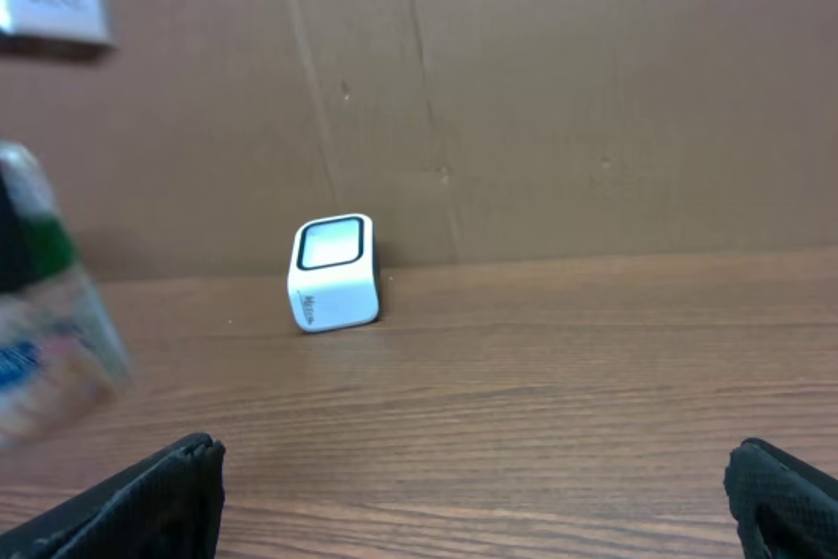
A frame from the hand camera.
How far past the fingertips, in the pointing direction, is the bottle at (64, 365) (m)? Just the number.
0.099
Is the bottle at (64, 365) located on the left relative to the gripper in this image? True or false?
true
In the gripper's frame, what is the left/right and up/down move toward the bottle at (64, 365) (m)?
0.176 left and 0.047 down
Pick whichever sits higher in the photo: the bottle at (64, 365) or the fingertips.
the bottle at (64, 365)
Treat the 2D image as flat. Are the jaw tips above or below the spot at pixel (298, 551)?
above
